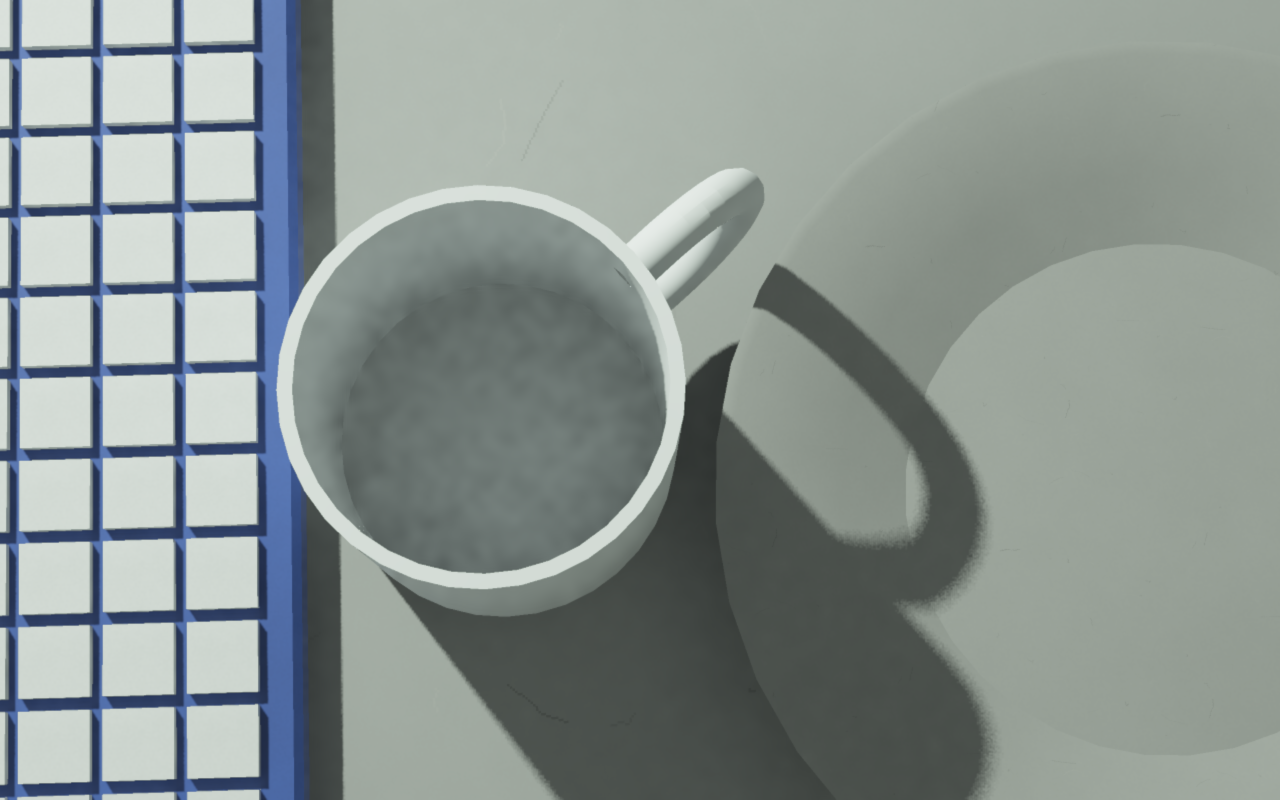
How far away from the viewer does the spot at pixel x=1180, y=161 sit? No need to be exact. -> Relative to the camera, the spot at pixel x=1180, y=161 sits at a depth of 58 cm.
How far from the camera would you say the mug at x=499, y=386 is? No need to be exact. -> In camera coordinates, the mug at x=499, y=386 has a depth of 58 cm.
the depth at the spot at pixel x=544, y=49? No need to be exact. -> In camera coordinates, the spot at pixel x=544, y=49 has a depth of 60 cm.
What distance separates the spot at pixel x=744, y=250 from the camera? No need to be exact. -> Looking through the camera, the spot at pixel x=744, y=250 is about 59 cm away.
